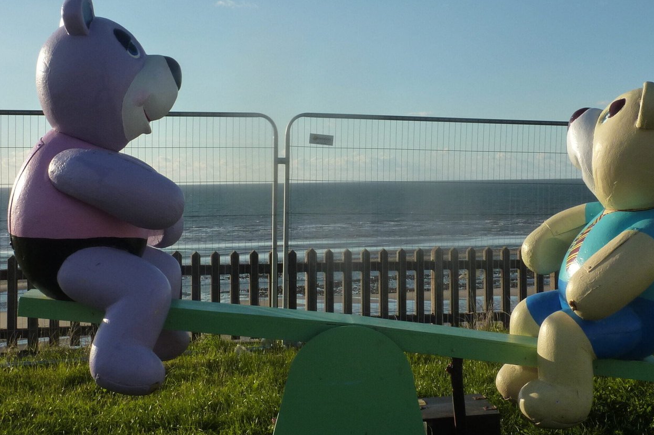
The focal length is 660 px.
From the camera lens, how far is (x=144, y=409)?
3913mm

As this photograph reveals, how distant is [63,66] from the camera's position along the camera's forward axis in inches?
110

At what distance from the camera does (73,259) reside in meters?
2.70

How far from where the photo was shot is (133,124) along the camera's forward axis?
9.55ft

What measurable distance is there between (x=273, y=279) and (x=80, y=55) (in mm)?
3237

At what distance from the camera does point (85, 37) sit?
2805mm

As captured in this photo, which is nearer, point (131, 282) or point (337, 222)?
point (131, 282)

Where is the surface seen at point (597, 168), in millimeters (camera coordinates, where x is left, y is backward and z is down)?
(-1250, -2967, -224)

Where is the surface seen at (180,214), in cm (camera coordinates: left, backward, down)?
(61, -277, -1)

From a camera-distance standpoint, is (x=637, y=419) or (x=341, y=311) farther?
(x=341, y=311)

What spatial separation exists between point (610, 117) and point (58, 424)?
131 inches

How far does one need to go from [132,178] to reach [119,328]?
22.9 inches

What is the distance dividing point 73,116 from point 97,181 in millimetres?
412

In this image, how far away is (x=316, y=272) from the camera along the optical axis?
6871 millimetres

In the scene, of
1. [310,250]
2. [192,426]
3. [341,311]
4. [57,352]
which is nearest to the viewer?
[192,426]

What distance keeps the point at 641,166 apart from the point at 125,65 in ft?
7.49

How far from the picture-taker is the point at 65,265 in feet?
8.86

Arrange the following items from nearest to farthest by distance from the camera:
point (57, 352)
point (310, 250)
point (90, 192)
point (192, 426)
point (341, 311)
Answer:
point (90, 192), point (192, 426), point (57, 352), point (310, 250), point (341, 311)

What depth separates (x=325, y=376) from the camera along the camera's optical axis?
9.03ft

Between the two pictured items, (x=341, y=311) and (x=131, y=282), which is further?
(x=341, y=311)

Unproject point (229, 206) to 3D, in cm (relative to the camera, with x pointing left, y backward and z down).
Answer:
(477, -3249, -53)

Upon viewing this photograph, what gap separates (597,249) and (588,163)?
20.0 inches

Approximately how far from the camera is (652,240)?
270 cm
